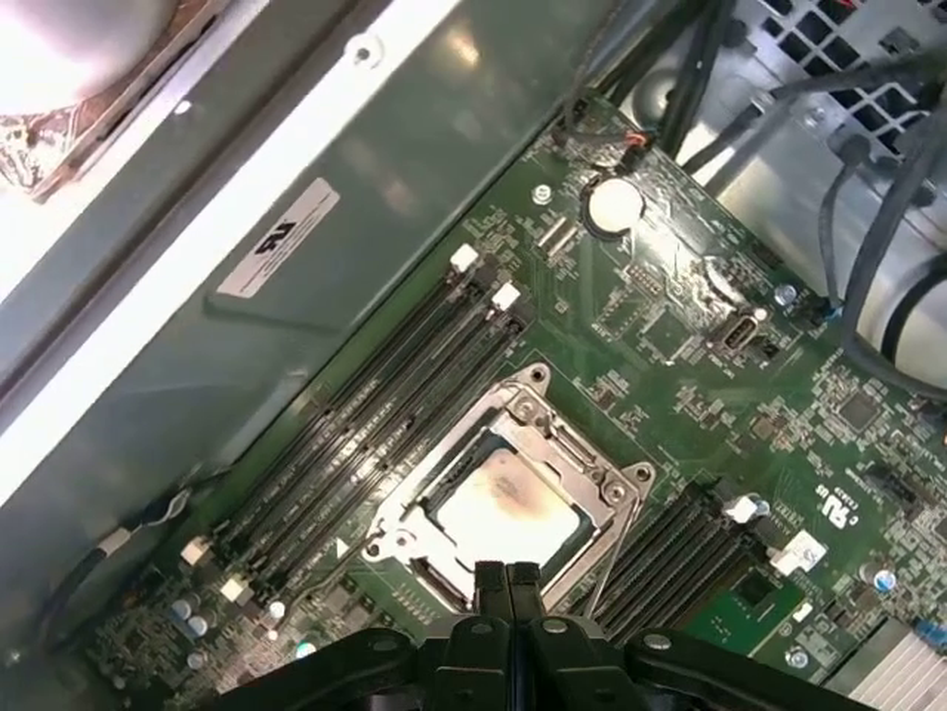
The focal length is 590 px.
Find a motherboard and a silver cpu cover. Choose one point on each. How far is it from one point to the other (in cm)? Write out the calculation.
Motherboard: at (600, 385), depth ~ 22.7 cm
Silver cpu cover: at (511, 488), depth ~ 22.0 cm
Difference in the image plane ~ 5.1 cm
Depth difference = 22.7 - 22.0 = 0.7 cm
Straight-line distance = sqrt(difference in the image plane**2 + depth difference**2) = sqrt(5.1**2 + 0.7**2) = 5.1 cm
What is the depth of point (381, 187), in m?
0.142
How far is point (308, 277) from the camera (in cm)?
14.9
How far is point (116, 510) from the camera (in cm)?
17.4
